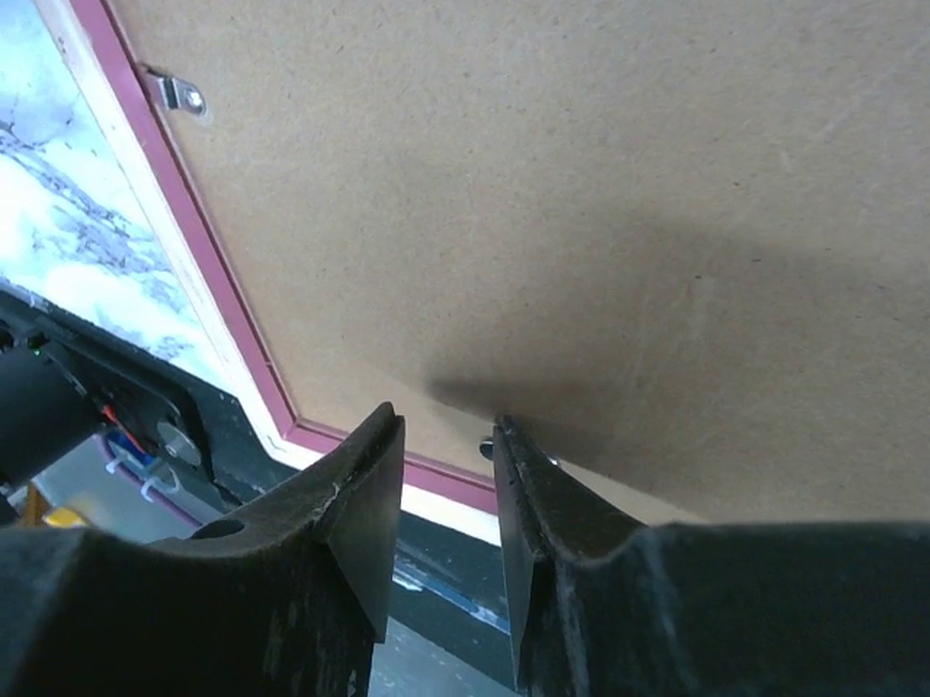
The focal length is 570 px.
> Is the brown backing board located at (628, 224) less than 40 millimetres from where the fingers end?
no
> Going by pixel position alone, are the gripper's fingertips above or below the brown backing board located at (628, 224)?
below
